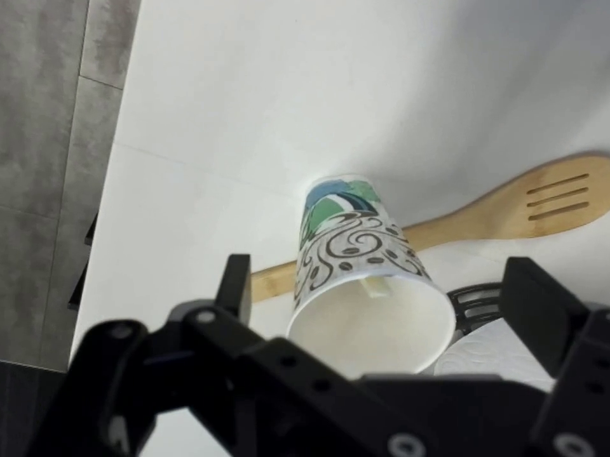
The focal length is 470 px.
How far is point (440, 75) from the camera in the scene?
0.274 metres

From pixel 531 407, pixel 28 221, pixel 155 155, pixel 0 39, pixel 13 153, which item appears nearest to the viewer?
pixel 531 407

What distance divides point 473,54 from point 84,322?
0.347 m

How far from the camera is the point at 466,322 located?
1.210 ft

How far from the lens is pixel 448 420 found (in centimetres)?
8.6

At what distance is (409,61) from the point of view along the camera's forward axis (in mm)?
268

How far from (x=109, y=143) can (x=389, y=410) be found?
1.242 metres

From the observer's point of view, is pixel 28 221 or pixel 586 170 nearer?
pixel 586 170

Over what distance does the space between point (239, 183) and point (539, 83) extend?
19.3cm

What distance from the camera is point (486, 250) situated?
36.1 cm

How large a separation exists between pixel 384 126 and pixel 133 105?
15.1 centimetres

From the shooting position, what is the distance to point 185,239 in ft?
1.095

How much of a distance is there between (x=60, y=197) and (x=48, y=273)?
0.308 meters

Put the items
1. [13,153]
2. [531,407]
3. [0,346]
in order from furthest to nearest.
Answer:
[0,346] → [13,153] → [531,407]

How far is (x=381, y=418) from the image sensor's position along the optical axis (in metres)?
0.074

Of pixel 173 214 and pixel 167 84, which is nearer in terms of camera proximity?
pixel 167 84

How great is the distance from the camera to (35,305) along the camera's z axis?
1.504 m

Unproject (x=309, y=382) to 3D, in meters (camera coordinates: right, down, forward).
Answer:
(0.001, 0.028, 0.086)

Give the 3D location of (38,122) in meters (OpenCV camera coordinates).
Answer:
(-0.659, -0.262, 1.130)

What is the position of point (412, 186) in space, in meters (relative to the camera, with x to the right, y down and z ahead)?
(0.072, -0.028, 0.320)

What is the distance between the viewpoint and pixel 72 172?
48.08 inches

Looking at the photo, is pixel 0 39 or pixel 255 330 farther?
pixel 0 39

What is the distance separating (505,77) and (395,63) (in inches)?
2.63
